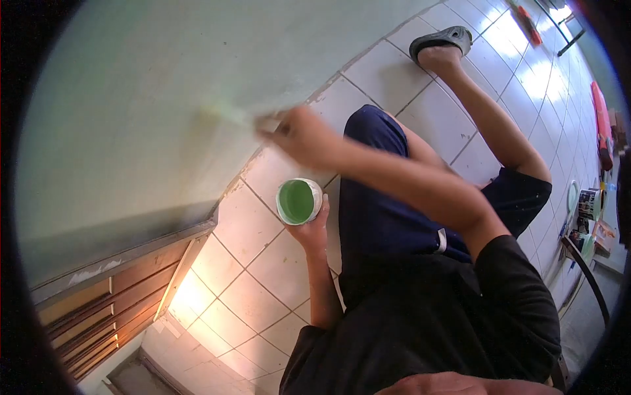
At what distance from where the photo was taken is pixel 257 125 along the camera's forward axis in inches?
10.31

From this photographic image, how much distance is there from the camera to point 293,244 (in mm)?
591

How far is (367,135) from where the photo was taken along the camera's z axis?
1.274ft

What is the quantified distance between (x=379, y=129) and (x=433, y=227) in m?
0.24

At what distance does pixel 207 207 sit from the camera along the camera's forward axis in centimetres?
55.7

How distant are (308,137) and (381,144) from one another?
207 mm

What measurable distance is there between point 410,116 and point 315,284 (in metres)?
0.52

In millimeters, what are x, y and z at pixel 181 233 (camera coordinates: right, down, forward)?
(-393, 99, 452)

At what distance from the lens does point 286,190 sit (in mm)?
436

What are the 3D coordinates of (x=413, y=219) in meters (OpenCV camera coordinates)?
(0.192, 0.047, 0.400)

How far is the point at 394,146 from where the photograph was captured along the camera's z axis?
0.39m

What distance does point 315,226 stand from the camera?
1.415 feet

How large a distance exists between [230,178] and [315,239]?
32.2 centimetres

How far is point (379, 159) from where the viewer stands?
0.24 metres

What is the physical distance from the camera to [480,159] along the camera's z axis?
492mm

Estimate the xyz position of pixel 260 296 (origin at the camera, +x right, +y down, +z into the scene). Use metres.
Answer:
(-0.215, 0.331, 0.603)
